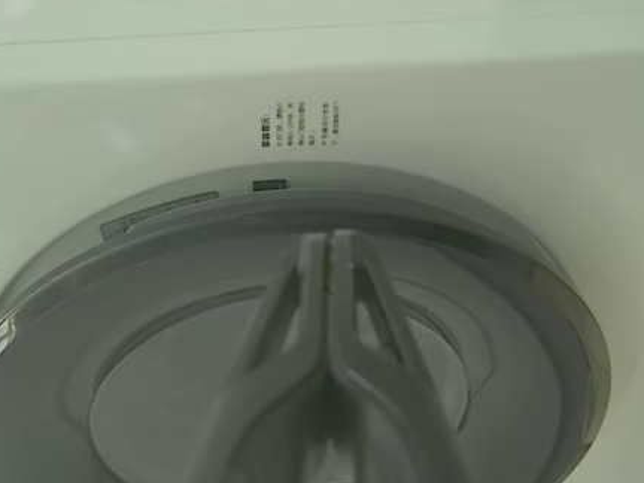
(1) Give me the range from the camera to pixel (57, 70). [centimetres] Tell me briefly.
Solution: Maybe 26.0 centimetres.
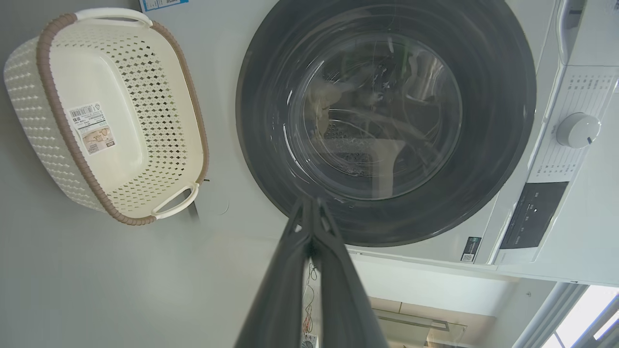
(2) Give me the range from the camera to pixel (49, 216). [centimetres] Tell me briefly.
Solution: Maybe 34.8 centimetres.
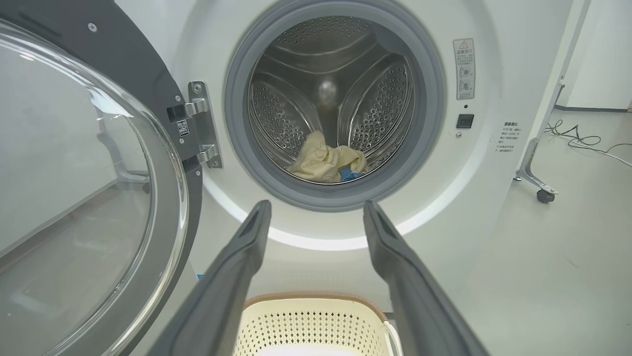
(3) Give me the range from the camera to pixel (76, 119). [centimetres] Tell me briefly.
Solution: Maybe 18.2 centimetres.
